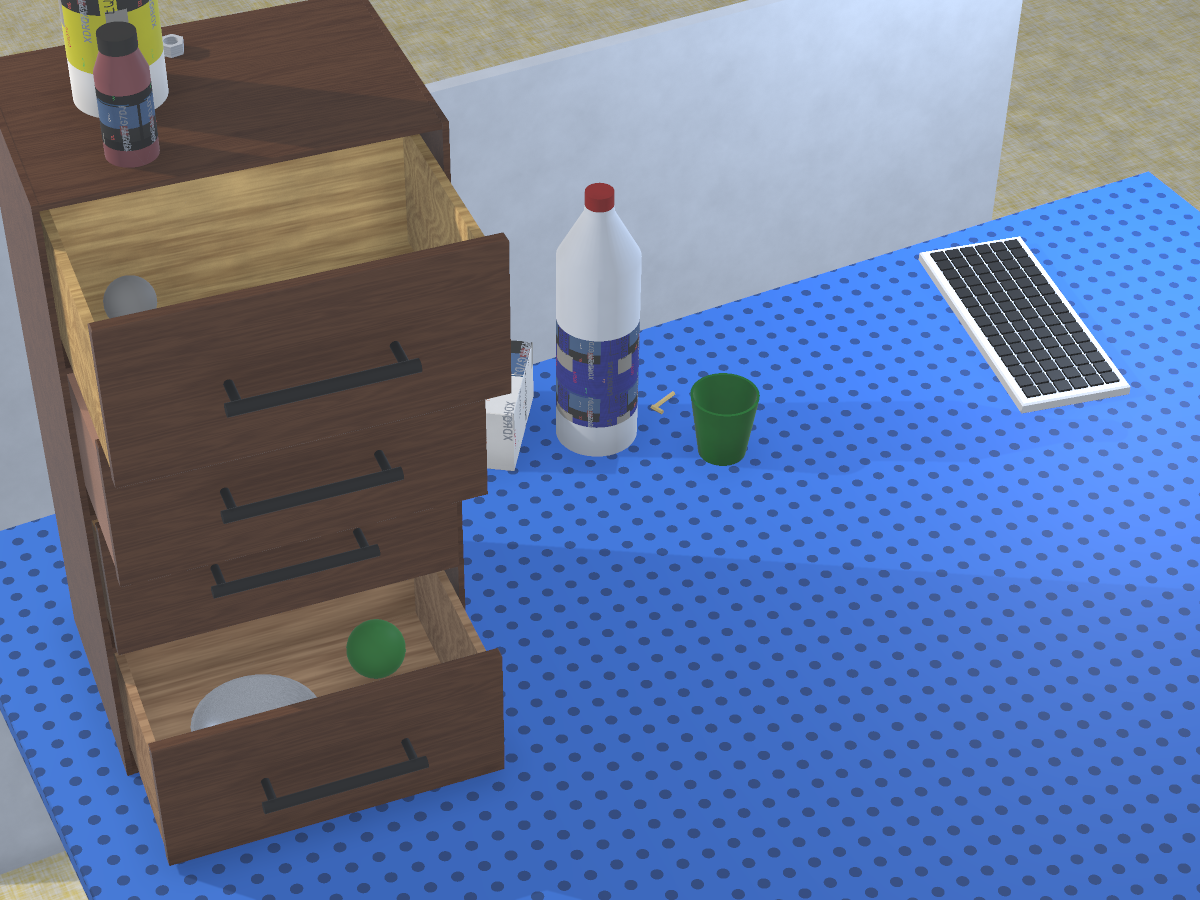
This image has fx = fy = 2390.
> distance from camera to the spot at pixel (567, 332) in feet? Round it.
8 ft.
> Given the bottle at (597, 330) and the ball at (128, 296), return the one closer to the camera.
The ball.
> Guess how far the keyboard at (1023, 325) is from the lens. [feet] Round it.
9 ft.
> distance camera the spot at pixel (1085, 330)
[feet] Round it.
9 ft.
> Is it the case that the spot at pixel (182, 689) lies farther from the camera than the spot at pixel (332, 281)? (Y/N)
Y.
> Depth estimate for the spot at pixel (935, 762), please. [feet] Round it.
7 ft.
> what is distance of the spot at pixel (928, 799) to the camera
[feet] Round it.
7 ft.
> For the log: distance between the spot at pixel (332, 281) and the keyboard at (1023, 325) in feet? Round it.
4 ft.
